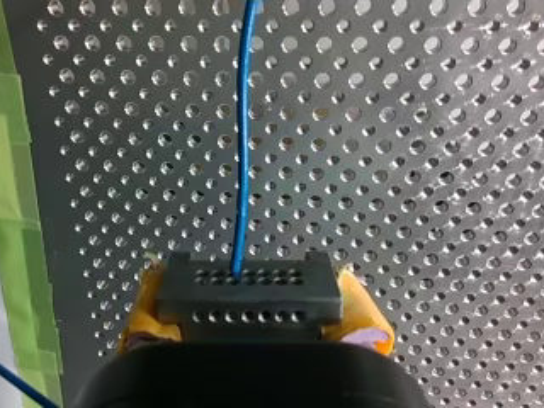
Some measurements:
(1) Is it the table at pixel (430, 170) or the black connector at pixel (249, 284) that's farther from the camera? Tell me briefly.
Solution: Farther: the table
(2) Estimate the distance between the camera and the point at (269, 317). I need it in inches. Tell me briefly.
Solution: About 4.9 in.
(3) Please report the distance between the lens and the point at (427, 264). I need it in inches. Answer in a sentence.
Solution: That's 14.2 in.
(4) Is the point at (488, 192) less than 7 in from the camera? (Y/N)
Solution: N
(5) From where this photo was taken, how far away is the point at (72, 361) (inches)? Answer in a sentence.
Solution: The camera is 16.9 in from the point at (72, 361).
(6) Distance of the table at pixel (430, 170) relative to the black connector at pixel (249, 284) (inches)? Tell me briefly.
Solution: Around 9.1 in.
